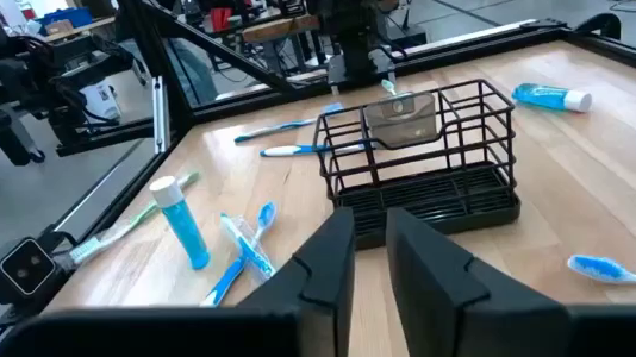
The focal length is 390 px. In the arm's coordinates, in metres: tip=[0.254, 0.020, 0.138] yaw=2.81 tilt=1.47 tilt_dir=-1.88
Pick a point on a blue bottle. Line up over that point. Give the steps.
Blue bottle: at (166, 189)
Spot straight below the gripper: below the picture
Error right in the picture ≈ -0.155 m
Error up in the picture ≈ 0.159 m
Picture right, in the arm's axes = (cos(yaw), sin(yaw)) = (cos(2.81), sin(2.81)) = (-0.946, 0.326)
Picture up, in the arm's axes = (-sin(yaw), cos(yaw)) = (-0.326, -0.946)
Move = error right * picture right + error up * picture up = -0.155 * (-0.946, 0.326) + 0.159 * (-0.326, -0.946) = (0.095, -0.201) m
New position = tip + move = (0.254, 0.020) + (0.095, -0.201) = (0.349, -0.181) m
Length of the move = sqrt(0.095^2 + (-0.201)^2) = 0.222 m
Lined up before moving (within 0.02 m)? 0.222 >= 0.02, so no
